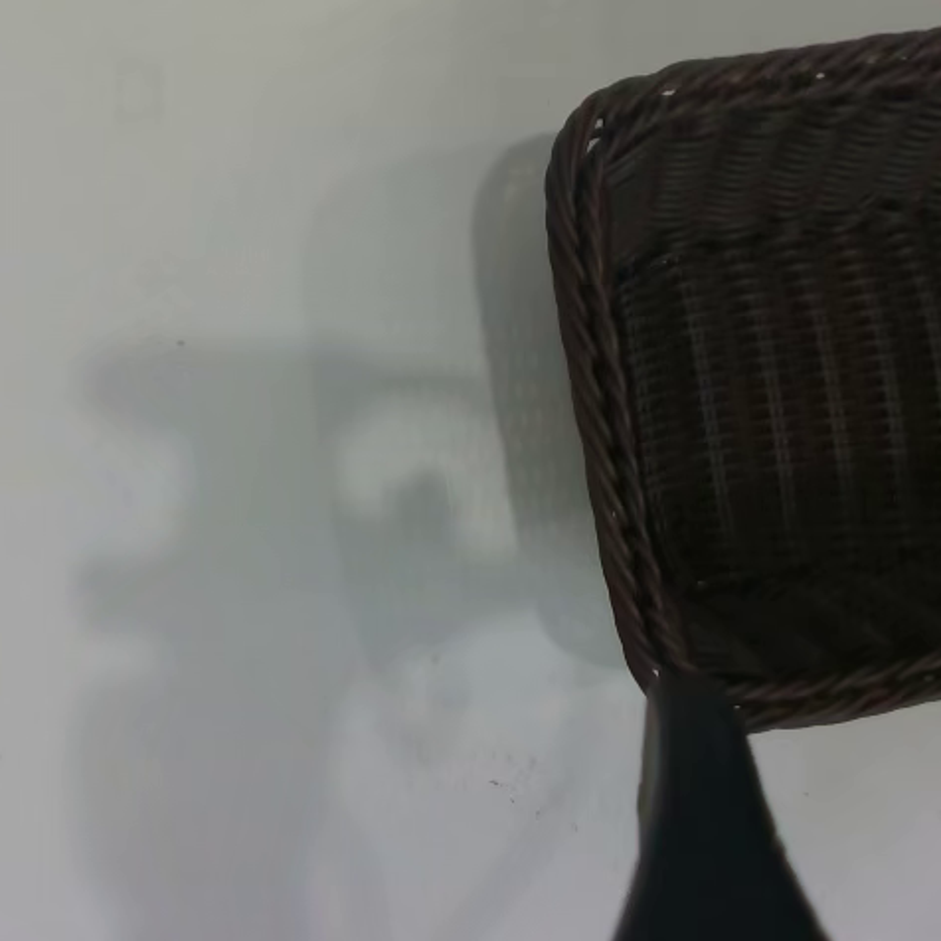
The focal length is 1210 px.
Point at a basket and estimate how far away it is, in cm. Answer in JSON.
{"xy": [841, 396], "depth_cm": 45.7}
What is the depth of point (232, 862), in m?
0.447
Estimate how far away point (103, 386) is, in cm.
44.0
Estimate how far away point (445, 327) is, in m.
0.456
